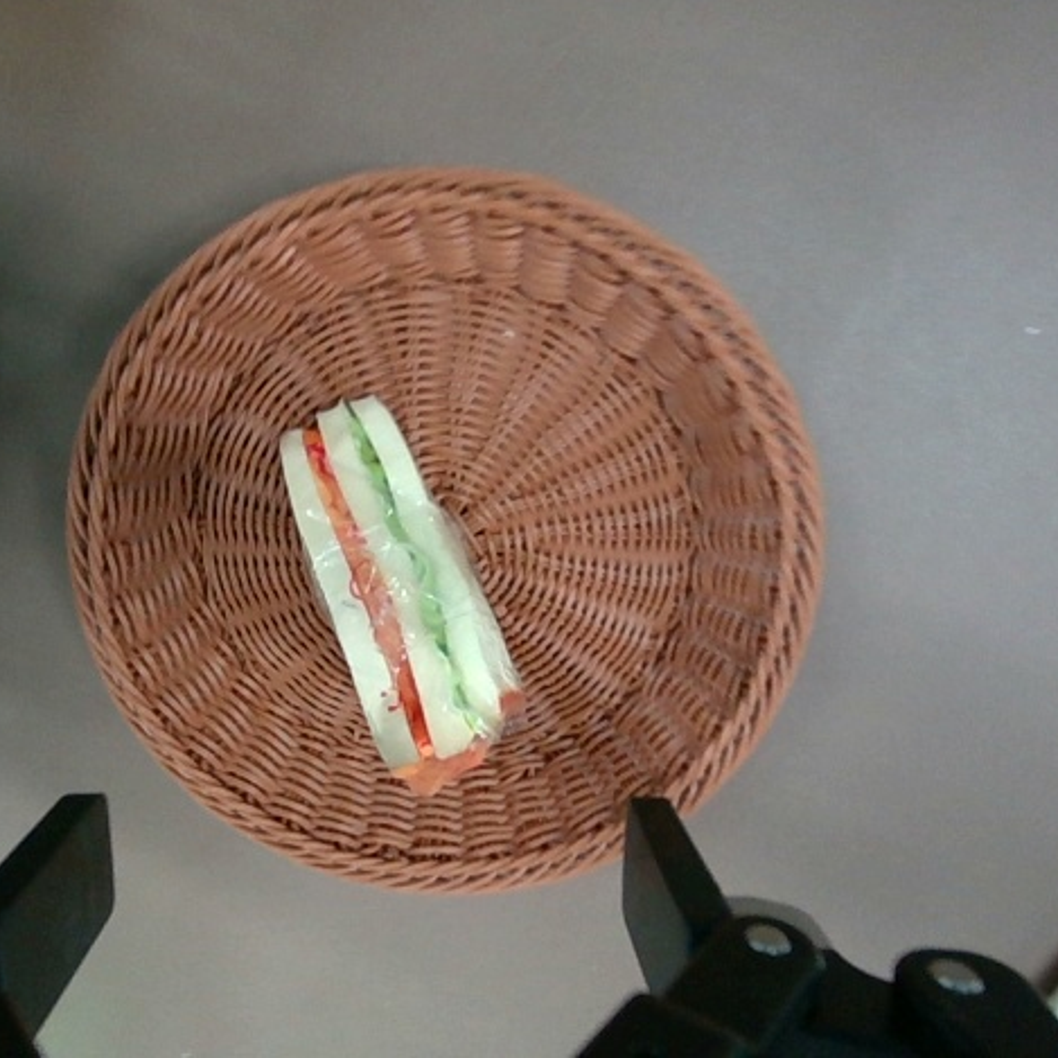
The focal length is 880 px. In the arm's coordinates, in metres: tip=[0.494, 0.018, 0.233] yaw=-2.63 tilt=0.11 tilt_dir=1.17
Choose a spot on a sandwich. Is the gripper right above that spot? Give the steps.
Sandwich: pixel (398, 592)
Spot straight below the gripper: (438, 580)
Gap right in the picture ≈ -0.014 m
Gap up in the picture ≈ -0.003 m
Picture right, in the arm's axes = (cos(yaw), sin(yaw)) = (cos(-2.63), sin(-2.63)) = (-0.872, -0.490)
Picture up, in the arm's axes = (-sin(yaw), cos(yaw)) = (0.490, -0.872)
Move = gap right × picture right + gap up × picture up = -0.014 × (-0.872, -0.490) + (-0.003) × (0.490, -0.872) = (0.011, 0.009) m
Target = tip + move = (0.494, 0.018) + (0.011, 0.009) = (0.505, 0.027) m
Distance to move = √(0.011² + 0.009²) = 0.014 m
Lined up (within 0.02 m)? 0.014 < 0.02, so yes
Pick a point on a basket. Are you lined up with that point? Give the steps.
Basket: pixel (659, 382)
Spot straight below the gripper: (438, 580)
Gap right in the picture ≈ 0.084 m
Gap up in the picture ≈ 0.064 m
Picture right, in the arm's axes = (cos(yaw), sin(yaw)) = (cos(-2.63), sin(-2.63)) = (-0.872, -0.490)
Picture up, in the arm's axes = (-sin(yaw), cos(yaw)) = (0.490, -0.872)
Move = gap right × picture right + gap up × picture up = 0.084 × (-0.872, -0.490) + 0.064 × (0.490, -0.872) = (-0.042, -0.097) m
Target = tip + move = (0.494, 0.018) + (-0.042, -0.097) = (0.452, -0.079) m
Distance to move = √((-0.042)² + (-0.097)²) = 0.106 m
Lined up (within 0.02 m)? 0.106 ≥ 0.02, so no
